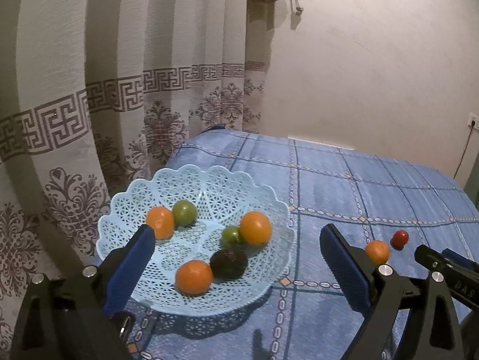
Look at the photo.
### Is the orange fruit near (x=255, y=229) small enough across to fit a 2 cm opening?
No.

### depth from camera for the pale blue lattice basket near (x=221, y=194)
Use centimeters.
30.4 cm.

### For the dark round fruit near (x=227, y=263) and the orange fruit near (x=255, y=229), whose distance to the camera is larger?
The orange fruit.

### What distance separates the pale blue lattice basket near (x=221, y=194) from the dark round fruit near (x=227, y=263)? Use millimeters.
122 mm.

